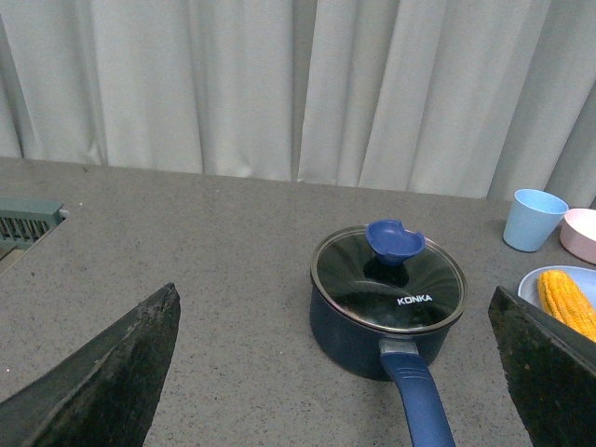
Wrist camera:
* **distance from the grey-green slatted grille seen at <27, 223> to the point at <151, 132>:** 0.27 m
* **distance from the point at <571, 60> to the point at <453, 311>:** 0.53 m
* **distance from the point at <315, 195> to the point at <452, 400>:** 0.44 m
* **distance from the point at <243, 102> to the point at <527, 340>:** 0.67 m
